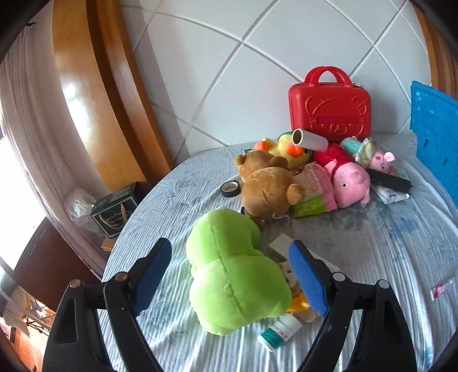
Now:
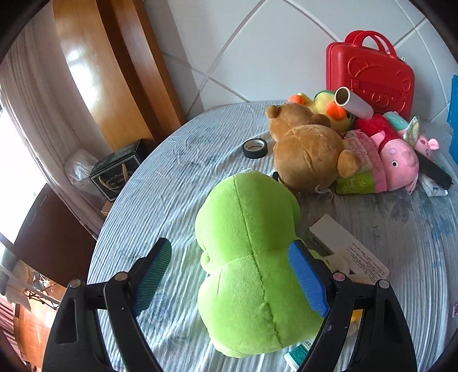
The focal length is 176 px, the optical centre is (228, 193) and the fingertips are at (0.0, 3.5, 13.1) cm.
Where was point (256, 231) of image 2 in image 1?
[223, 244]
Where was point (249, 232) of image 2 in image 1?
[218, 245]
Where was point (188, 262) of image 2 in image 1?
[182, 277]
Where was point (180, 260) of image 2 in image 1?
[177, 276]
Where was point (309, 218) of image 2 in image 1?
[271, 238]
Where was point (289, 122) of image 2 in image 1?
[252, 167]
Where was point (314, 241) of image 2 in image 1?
[274, 253]
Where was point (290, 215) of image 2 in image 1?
[248, 235]
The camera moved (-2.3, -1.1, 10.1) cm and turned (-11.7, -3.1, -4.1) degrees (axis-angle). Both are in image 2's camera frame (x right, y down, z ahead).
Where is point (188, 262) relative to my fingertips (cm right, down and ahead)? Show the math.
In image 1: (182, 277)
Lens distortion: too large to triangulate
Estimated depth ≈ 24.8 cm
Right of the camera ≈ -6.1 cm
Down from the camera ≈ 10.5 cm
Offset = (right, down, depth) - fingertips = (-6.1, 10.5, 24.8) - (0.0, 3.5, 13.1) = (-6.1, 7.0, 11.7) cm
Would closing now pinch that exact spot? no
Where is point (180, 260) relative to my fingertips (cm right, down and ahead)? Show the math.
In image 1: (177, 276)
Lens distortion: too large to triangulate
Estimated depth ≈ 25.3 cm
Right of the camera ≈ -7.4 cm
Down from the camera ≈ 10.4 cm
Offset = (right, down, depth) - fingertips = (-7.4, 10.4, 25.3) - (0.0, 3.5, 13.1) = (-7.4, 6.9, 12.2) cm
Would closing now pinch that exact spot? no
